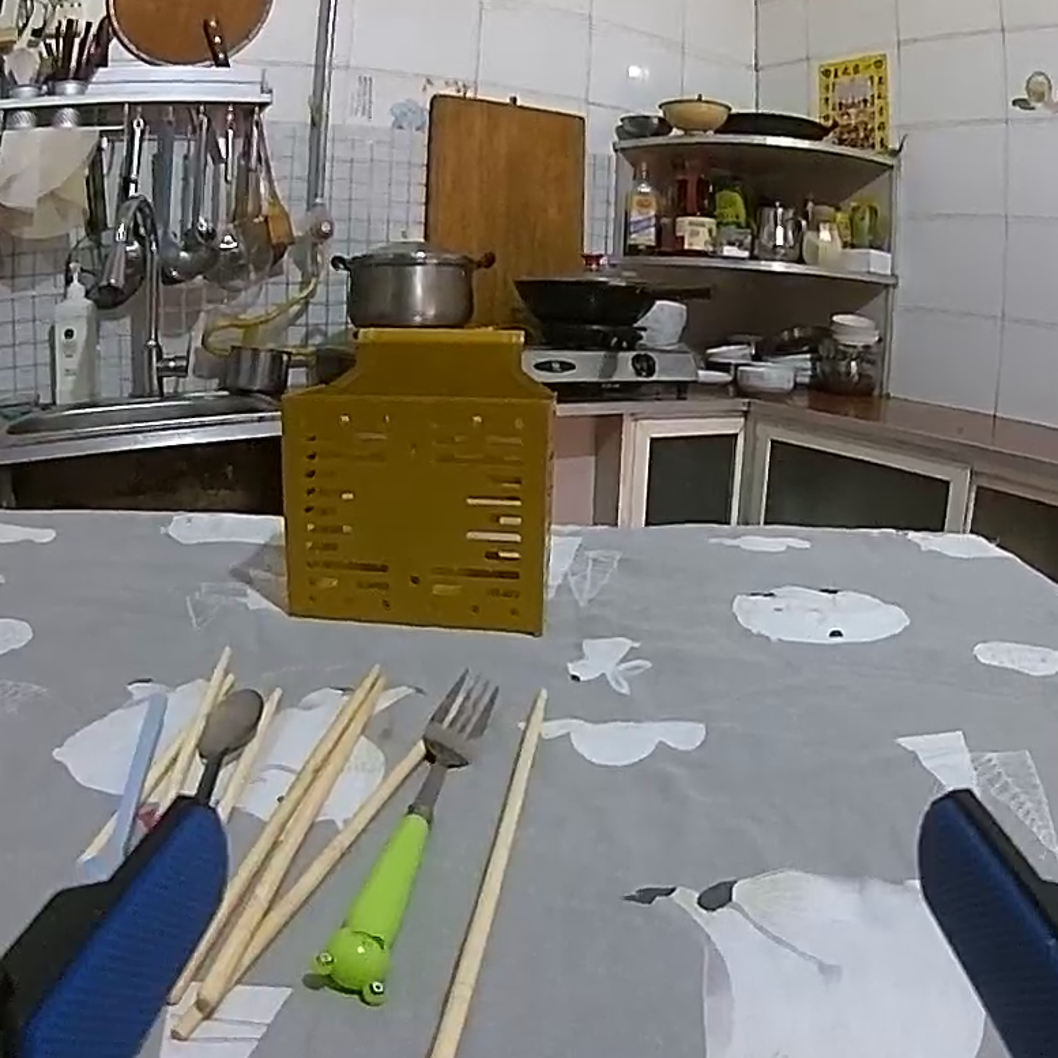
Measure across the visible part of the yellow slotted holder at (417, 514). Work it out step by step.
Real span ≈ 15.2 cm
Opposite edges: (282, 476), (550, 482)
Apparent span = √((550 − 282)² + (482 − 476)²) = 268 px
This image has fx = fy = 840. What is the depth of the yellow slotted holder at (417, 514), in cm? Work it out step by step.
Distance = focal length × real span / apparent span = 840 × 15.2 / 268 = 47.6 cm
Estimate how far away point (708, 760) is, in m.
0.34
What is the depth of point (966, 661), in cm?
43.8
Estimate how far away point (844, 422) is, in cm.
153.5
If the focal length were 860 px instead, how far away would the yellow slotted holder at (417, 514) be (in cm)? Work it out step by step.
Distance = focal length × real span / apparent span = 860 × 15.2 / 268 = 48.8 cm
